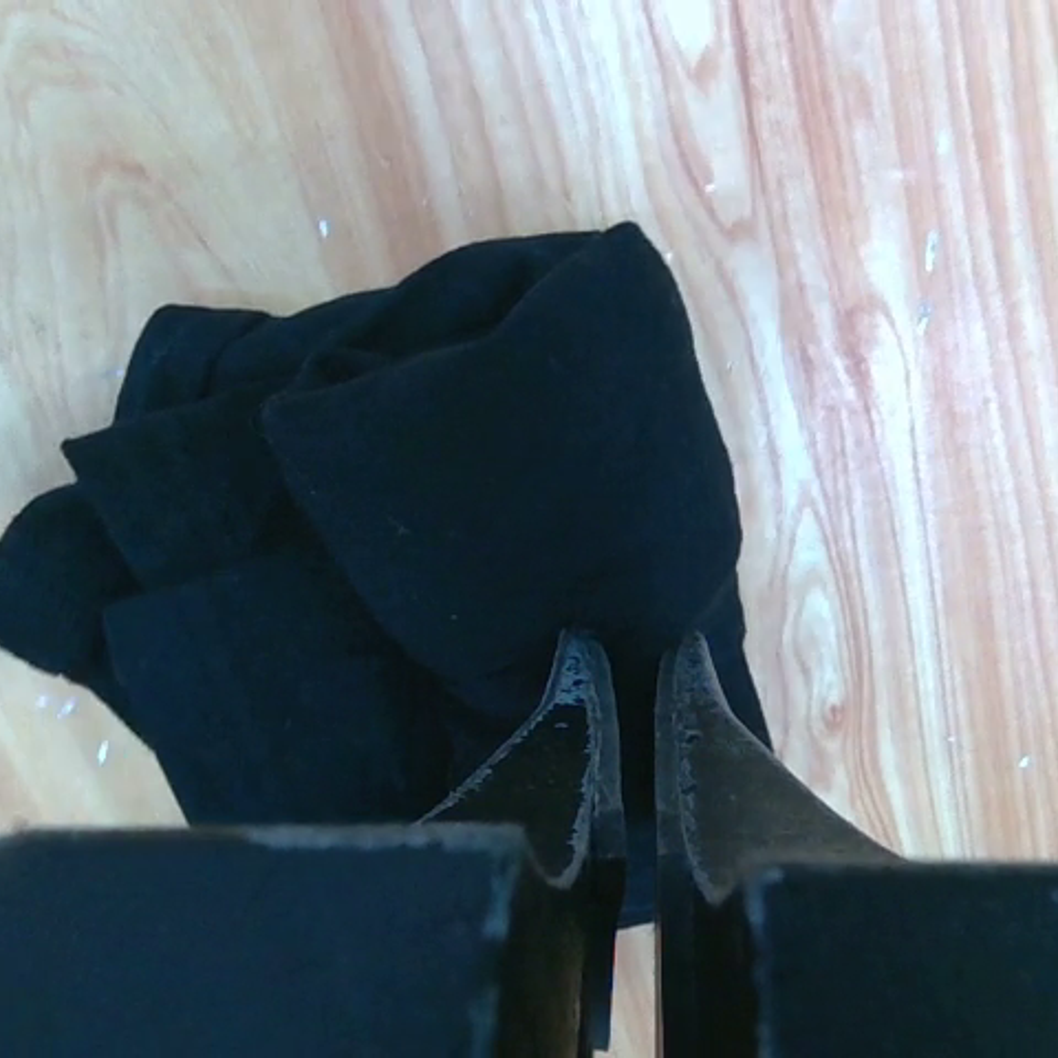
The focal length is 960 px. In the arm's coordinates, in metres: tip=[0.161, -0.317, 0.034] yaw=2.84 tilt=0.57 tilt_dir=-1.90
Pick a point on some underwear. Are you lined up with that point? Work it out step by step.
Underwear: pixel (428, 486)
Spot straight below the gripper: (641, 590)
Error right in the picture ≈ -0.030 m
Error up in the picture ≈ 0.028 m
Picture right, in the arm's axes = (cos(yaw), sin(yaw)) = (cos(2.84), sin(2.84)) = (-0.955, 0.297)
Picture up, in the arm's axes = (-sin(yaw), cos(yaw)) = (-0.297, -0.955)
Move = error right × picture right + error up × picture up = -0.030 × (-0.955, 0.297) + 0.028 × (-0.297, -0.955) = (0.020, -0.036) m
Target = tip + move = (0.161, -0.317) + (0.020, -0.036) = (0.181, -0.353) m
Distance to move = √(0.020² + (-0.036)²) = 0.041 m
Lined up (within 0.02 m)? 0.041 ≥ 0.02, so no
